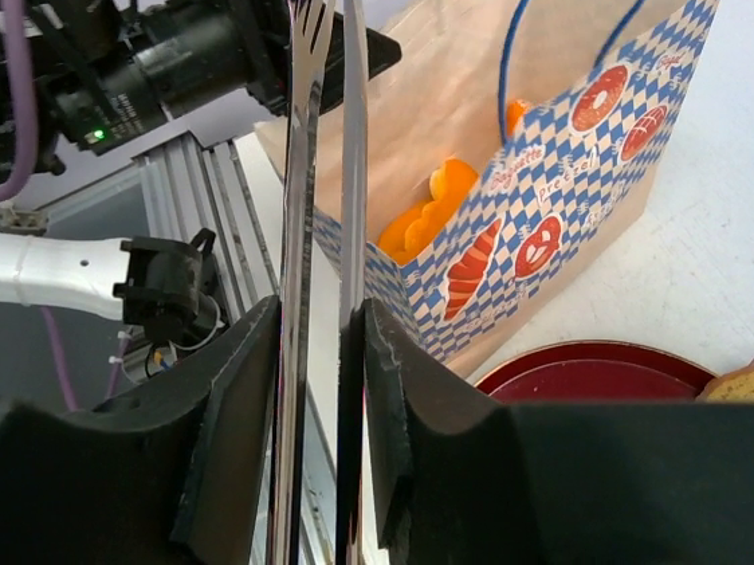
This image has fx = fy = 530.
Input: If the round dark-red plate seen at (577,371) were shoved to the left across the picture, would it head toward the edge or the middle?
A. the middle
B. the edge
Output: A.
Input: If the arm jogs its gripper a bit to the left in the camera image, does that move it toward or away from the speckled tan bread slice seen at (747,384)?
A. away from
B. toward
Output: A.
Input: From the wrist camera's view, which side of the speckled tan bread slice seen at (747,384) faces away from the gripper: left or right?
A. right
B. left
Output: A.
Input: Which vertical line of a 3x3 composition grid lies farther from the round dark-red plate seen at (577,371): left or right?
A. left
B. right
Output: A.
